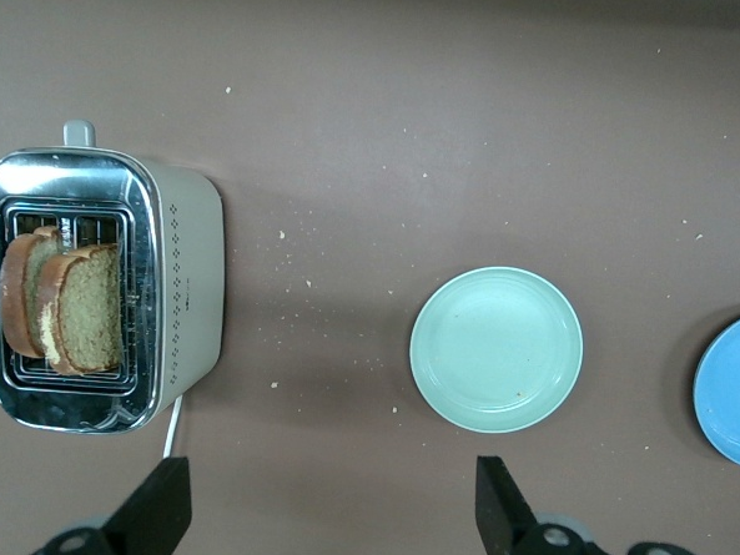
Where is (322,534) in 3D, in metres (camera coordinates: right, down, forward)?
(-0.062, 0.334, 0.620)

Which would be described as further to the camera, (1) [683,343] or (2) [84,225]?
(1) [683,343]

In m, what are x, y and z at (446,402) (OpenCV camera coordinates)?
(0.091, 0.150, 0.580)

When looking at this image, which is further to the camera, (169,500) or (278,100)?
(278,100)

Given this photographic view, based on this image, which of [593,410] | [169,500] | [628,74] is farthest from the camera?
[593,410]

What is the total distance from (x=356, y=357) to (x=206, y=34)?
0.416 metres

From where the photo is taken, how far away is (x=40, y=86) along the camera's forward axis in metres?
0.567

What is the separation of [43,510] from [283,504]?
32.5 centimetres

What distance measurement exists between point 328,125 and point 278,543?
1.747ft

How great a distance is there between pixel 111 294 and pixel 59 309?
0.058m

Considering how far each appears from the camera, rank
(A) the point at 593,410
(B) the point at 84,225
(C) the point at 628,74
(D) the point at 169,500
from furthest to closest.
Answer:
(A) the point at 593,410
(C) the point at 628,74
(B) the point at 84,225
(D) the point at 169,500

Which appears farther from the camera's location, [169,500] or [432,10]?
[432,10]

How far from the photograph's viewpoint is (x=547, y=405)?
0.575 metres

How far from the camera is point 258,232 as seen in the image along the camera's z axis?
577 millimetres

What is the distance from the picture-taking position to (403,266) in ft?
1.888

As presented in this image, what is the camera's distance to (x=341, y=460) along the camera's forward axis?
0.607 meters

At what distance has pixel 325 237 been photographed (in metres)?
0.575

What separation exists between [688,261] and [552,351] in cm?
18.7

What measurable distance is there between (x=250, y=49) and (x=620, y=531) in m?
0.740

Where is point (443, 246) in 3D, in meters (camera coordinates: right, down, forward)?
(0.086, -0.037, 0.571)

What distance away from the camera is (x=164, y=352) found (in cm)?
42.1

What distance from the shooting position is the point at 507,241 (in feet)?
1.861

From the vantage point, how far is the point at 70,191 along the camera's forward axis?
39.4cm
